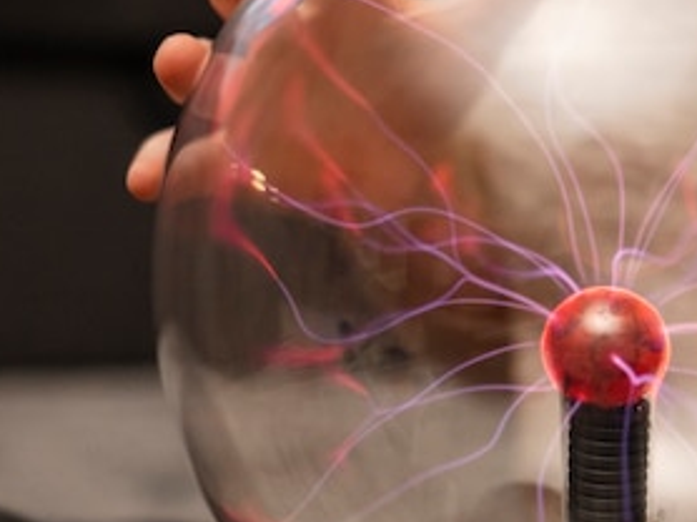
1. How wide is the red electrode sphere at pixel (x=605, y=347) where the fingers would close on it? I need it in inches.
1.1 in, roughly.
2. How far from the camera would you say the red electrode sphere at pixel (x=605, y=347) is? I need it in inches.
Maybe 21.4 in.
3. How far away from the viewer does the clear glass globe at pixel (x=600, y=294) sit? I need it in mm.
Roughly 555 mm from the viewpoint.
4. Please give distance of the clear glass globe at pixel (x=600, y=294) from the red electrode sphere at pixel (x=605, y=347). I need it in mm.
I'd say 16 mm.
